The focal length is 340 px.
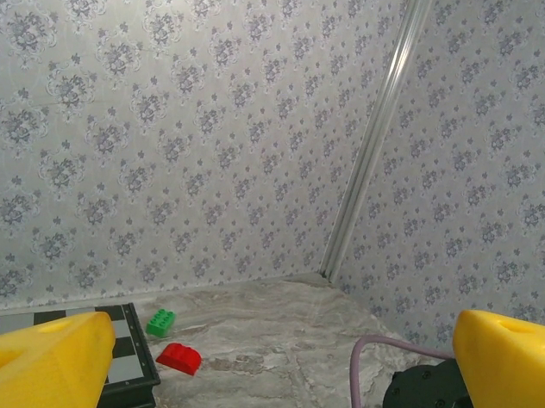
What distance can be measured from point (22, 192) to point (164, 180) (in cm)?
22.1

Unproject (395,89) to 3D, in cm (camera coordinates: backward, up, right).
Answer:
(-90.4, 31.0, 33.1)

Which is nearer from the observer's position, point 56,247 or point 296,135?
point 56,247

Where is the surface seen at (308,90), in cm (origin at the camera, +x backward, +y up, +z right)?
(-78.1, 26.2, 8.3)

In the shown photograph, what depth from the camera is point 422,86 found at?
858 mm

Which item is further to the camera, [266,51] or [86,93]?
[266,51]

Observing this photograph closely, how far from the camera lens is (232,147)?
0.715 meters

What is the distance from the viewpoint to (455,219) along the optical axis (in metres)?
0.780

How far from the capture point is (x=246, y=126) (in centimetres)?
71.7

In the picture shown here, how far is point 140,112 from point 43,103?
0.461ft

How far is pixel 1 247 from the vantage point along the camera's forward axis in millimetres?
530

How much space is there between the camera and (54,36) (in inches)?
18.93

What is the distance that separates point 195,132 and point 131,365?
1.349ft

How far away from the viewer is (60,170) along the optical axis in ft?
1.779

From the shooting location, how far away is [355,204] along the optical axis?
38.68 inches

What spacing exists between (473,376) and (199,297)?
0.683 m

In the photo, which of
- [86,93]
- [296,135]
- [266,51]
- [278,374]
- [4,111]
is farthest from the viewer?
[296,135]

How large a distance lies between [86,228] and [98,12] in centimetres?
34.8

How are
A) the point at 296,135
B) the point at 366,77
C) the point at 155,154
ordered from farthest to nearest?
the point at 366,77 > the point at 296,135 > the point at 155,154

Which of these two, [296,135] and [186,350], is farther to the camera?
[296,135]

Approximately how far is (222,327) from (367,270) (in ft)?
1.596

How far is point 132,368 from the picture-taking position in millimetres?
447

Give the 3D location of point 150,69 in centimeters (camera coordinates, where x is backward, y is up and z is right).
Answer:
(-56.9, 22.7, -20.5)
